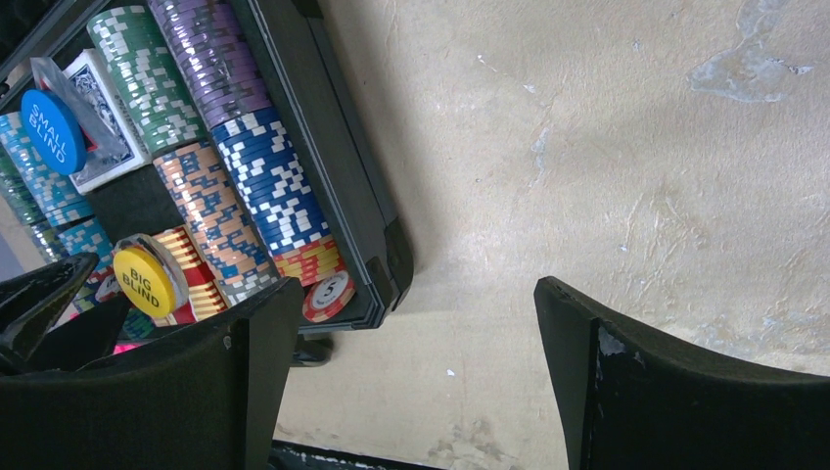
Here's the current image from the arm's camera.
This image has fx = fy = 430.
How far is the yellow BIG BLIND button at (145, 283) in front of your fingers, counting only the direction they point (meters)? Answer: 0.065 meters or so.
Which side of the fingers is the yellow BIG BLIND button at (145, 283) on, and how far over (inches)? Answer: It comes to 6.9 inches left.
